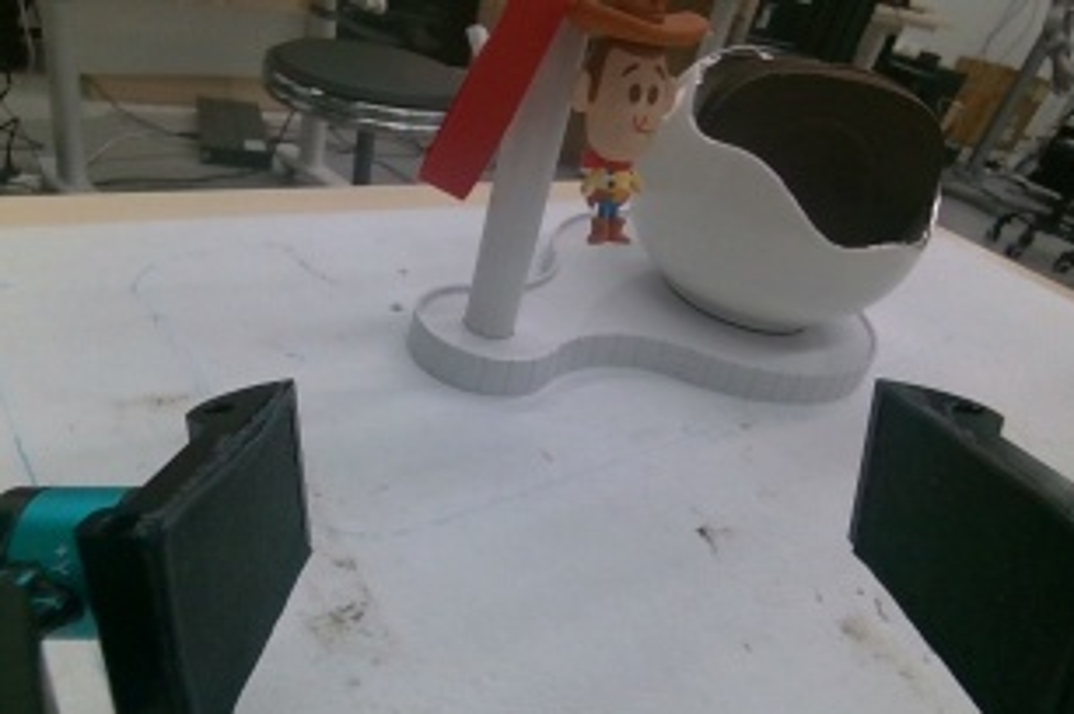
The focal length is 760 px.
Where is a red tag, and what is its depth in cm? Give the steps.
Pixel: (502, 75)
Edge pixels: (466, 75), (519, 102)
Size in pixels = sqrt((519 - 466)^2 + (102 - 75)^2) = 59 px
Actual size ≈ 1.8 cm
Depth = focal length * actual size / size in pixels = 760 * 1.8 / 59 = 23.2 cm
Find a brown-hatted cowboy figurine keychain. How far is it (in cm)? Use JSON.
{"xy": [624, 85], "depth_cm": 21.8}
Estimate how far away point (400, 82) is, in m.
1.09
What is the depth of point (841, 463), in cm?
30.1
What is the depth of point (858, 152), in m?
0.33
